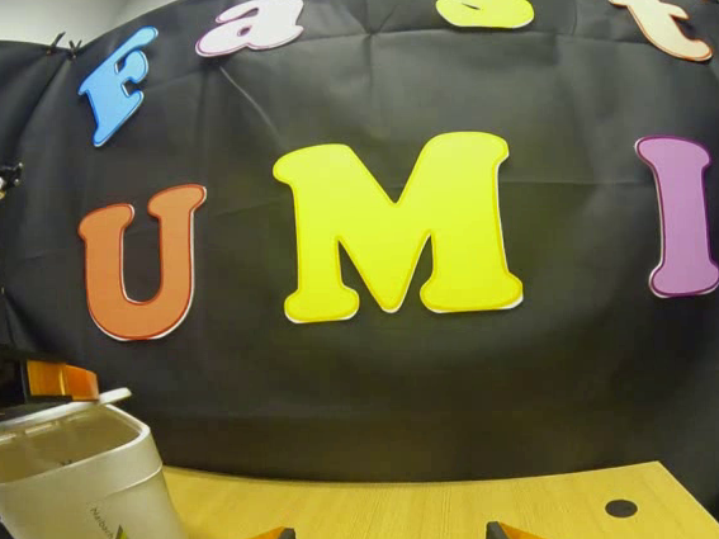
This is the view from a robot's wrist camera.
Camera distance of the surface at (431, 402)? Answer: 25.5 inches.
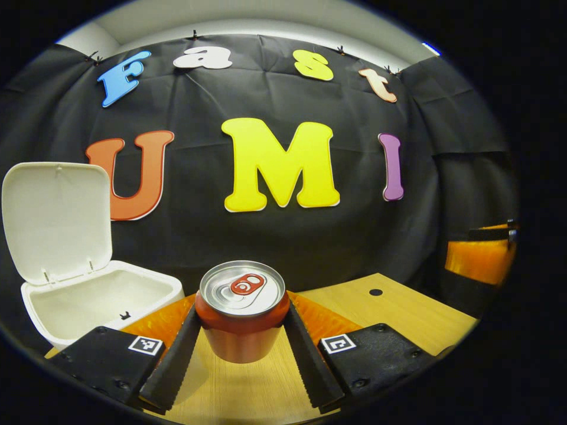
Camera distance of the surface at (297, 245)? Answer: 20.7 inches.
